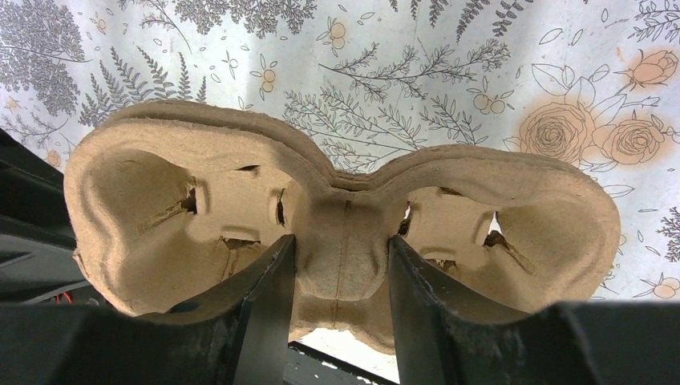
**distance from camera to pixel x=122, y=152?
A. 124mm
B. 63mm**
A.

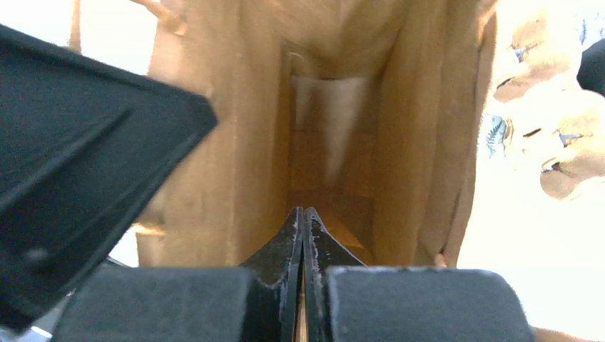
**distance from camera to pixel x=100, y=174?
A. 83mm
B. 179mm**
A.

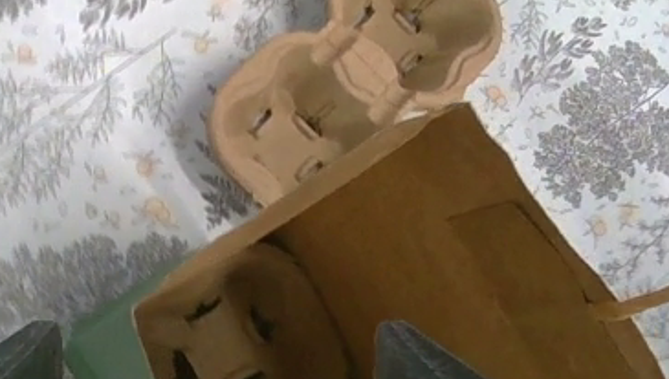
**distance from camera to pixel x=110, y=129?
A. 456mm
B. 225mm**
A.

